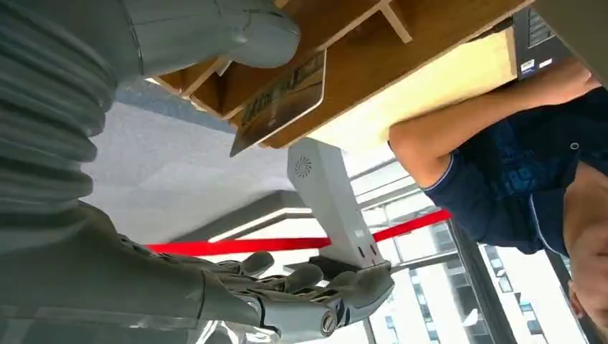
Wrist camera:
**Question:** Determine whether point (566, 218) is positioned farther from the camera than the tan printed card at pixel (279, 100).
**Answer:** Yep

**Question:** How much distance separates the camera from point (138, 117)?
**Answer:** Roughly 1.58 metres

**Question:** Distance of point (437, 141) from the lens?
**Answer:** Roughly 0.53 metres

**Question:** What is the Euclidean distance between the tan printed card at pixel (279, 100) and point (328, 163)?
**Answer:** Roughly 1.23 metres

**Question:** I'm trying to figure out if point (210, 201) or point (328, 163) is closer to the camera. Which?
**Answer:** Point (328, 163)

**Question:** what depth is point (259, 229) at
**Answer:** Roughly 3.29 metres

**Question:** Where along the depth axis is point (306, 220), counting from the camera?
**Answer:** Roughly 3.49 metres

